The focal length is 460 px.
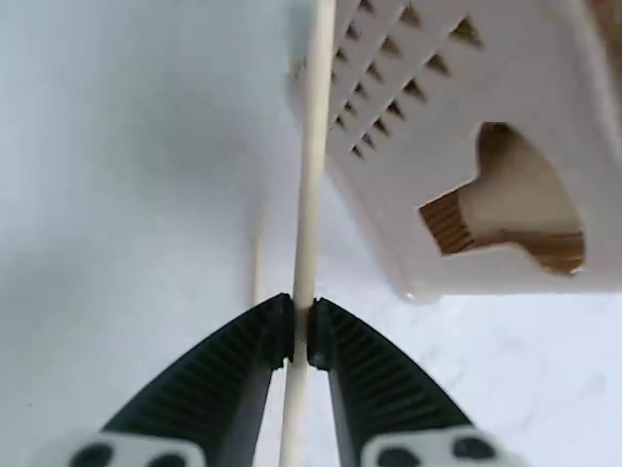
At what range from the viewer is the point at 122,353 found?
0.217 metres

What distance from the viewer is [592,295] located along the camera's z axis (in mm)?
275

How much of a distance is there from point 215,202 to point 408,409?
168mm

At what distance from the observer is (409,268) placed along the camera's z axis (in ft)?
0.788

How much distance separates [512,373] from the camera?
0.842ft

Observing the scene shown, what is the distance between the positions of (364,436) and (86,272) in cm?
17.8

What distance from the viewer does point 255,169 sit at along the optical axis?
0.242m

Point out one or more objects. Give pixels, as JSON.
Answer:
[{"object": "paper cup", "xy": [505, 221]}, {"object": "basket", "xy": [475, 83]}]

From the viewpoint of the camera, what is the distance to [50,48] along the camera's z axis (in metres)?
0.229

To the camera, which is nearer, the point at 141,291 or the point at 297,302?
the point at 297,302

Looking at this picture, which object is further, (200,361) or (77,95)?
(77,95)

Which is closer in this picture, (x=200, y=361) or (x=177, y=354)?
(x=200, y=361)

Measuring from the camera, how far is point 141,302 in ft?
0.729

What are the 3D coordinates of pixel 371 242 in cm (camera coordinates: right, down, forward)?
(3.3, 0.5, 25.0)

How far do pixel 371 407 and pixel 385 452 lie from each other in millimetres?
15

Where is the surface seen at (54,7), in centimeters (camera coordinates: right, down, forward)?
(-12.9, -11.4, 23.3)

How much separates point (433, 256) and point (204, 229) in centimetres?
11.2

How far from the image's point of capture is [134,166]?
0.230m
